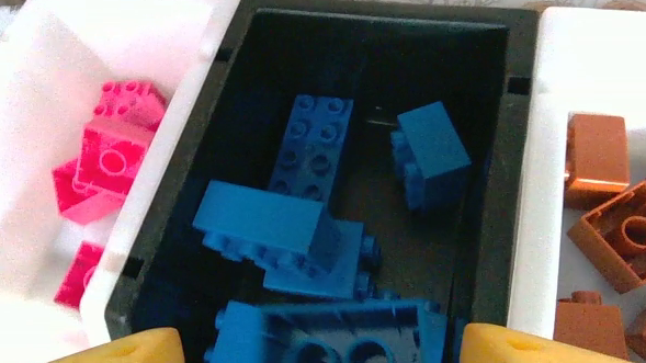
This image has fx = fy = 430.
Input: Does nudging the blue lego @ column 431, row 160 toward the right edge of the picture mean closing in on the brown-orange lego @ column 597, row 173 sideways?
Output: Yes.
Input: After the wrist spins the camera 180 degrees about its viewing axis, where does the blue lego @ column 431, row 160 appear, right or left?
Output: Left.
